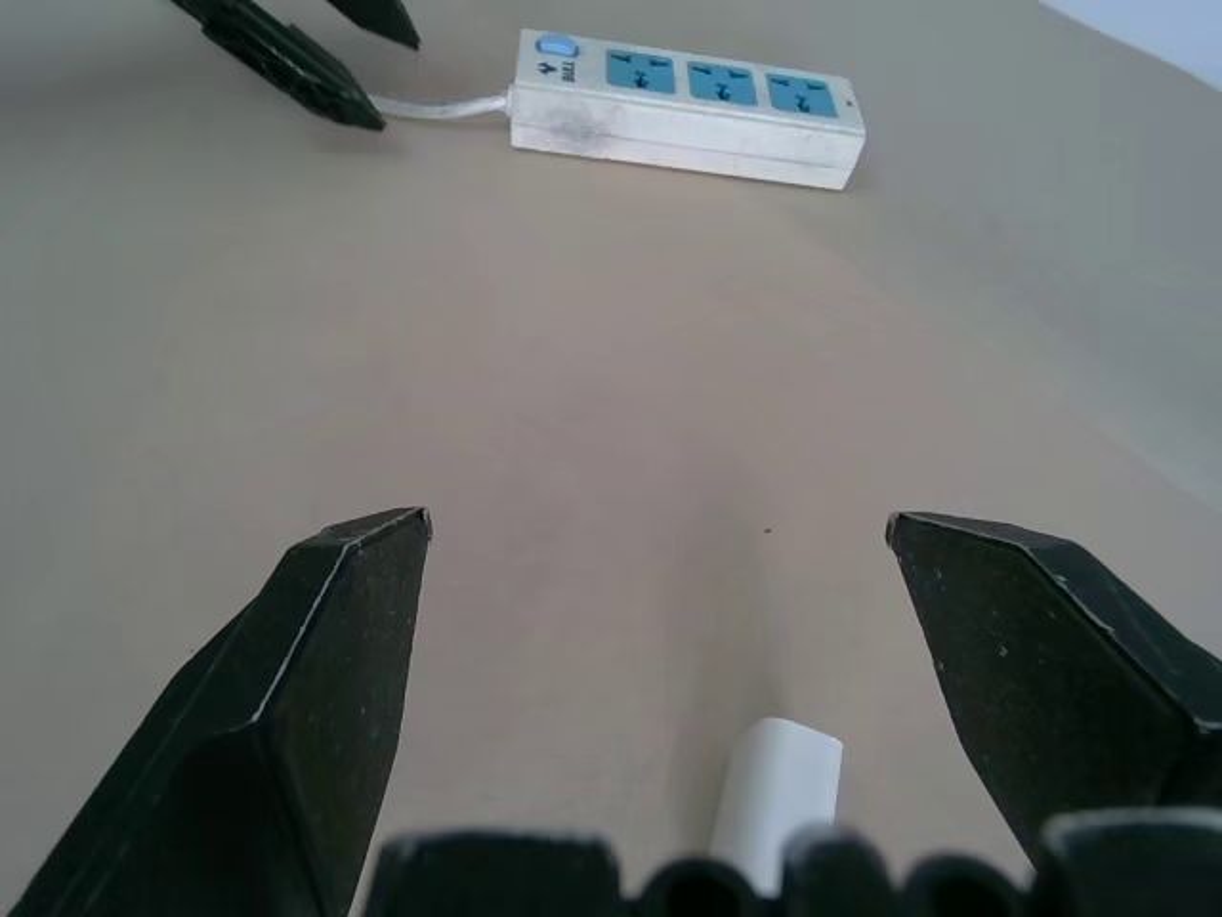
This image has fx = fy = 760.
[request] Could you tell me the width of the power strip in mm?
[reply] Approx. 57 mm.
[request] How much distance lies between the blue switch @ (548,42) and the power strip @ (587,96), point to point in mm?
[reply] Approx. 37 mm.
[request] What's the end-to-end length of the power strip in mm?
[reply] Approx. 177 mm.
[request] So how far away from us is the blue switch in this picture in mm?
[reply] Approx. 368 mm.
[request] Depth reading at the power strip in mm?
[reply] Approx. 360 mm.
